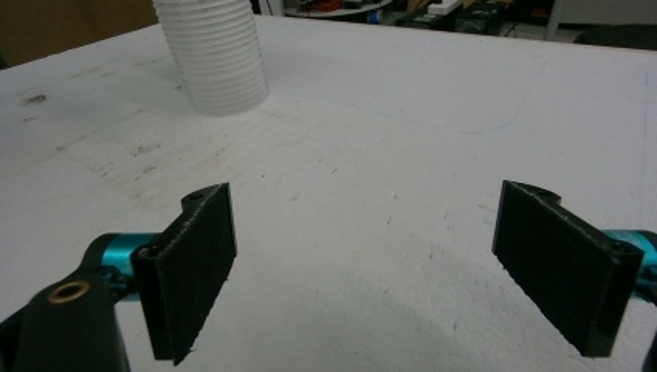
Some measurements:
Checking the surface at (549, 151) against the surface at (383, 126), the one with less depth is the surface at (549, 151).
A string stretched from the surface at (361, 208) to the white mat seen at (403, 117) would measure 4.0 in.
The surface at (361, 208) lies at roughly 7.0 in from the camera.
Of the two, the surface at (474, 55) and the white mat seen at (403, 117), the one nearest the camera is the white mat seen at (403, 117).
